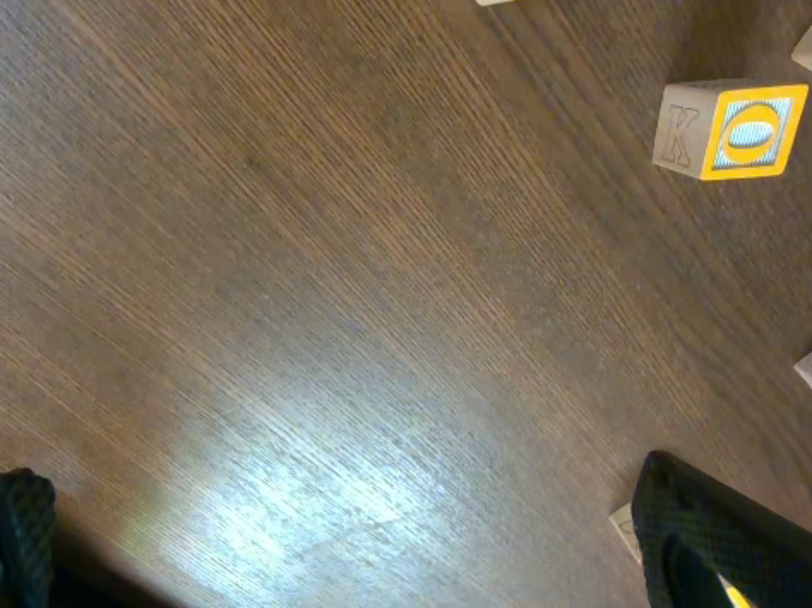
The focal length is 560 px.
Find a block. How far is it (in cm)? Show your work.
Position in the image: (727, 125)
Opposite edges: (726, 178), (733, 81)
Apparent size = √((733 - 726)² + (178 - 81)²) = 97 px
True size ≈ 3.3 cm
Depth = focal length × true size / apparent size = 560 × 3.3 / 97 = 19.1 cm
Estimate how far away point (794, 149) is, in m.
0.22
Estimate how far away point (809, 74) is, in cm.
21.1
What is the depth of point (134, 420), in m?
0.27
